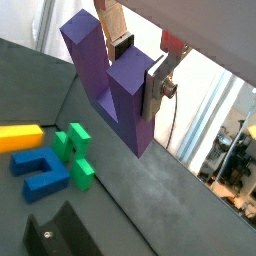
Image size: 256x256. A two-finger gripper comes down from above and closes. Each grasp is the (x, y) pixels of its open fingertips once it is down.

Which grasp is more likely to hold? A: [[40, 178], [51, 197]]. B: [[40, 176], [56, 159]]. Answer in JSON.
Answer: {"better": "A", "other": "blocked"}

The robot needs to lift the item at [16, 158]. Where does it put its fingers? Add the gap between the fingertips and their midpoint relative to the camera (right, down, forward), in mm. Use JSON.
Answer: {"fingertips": [[37, 172], [68, 194]], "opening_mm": 89, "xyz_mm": [-181, 103, 390]}

